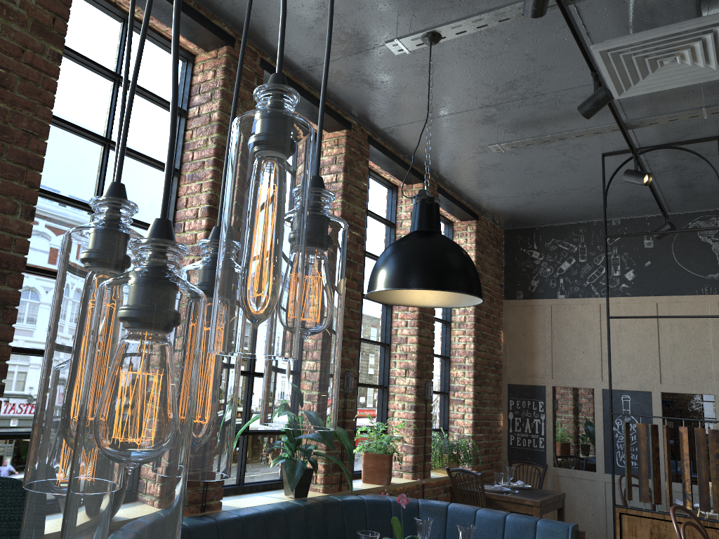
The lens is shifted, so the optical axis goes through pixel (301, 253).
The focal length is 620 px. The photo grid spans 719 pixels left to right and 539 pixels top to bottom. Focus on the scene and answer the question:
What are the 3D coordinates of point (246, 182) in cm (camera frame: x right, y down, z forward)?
(-5, -6, 53)

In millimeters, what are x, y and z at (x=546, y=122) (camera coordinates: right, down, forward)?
(1674, -894, 4218)

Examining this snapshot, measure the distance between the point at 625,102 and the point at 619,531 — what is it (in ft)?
9.11

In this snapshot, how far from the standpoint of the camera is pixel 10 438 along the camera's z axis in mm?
2489

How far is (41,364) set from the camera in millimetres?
2653

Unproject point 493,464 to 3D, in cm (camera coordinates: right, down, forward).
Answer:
(191, 207, 609)

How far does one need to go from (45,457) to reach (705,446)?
4.52 meters

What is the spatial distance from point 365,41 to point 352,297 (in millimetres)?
1655

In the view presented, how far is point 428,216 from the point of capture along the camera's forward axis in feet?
9.24

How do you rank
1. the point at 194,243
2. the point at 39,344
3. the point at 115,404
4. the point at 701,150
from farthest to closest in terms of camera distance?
the point at 701,150 > the point at 194,243 > the point at 39,344 > the point at 115,404

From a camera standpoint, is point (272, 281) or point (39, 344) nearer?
point (272, 281)

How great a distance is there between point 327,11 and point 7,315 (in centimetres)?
211

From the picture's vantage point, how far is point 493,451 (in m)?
6.09

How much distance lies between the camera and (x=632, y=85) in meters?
2.80

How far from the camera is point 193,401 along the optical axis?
1.41ft

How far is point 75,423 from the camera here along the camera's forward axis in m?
0.49

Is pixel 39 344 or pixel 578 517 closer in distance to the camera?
pixel 39 344

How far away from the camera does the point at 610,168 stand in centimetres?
493

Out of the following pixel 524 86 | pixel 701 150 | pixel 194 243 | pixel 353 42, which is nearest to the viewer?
pixel 194 243

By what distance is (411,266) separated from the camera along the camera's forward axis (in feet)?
8.55

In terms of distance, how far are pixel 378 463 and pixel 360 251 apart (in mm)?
1498

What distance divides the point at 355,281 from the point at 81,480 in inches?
152

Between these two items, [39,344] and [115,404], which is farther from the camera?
[39,344]
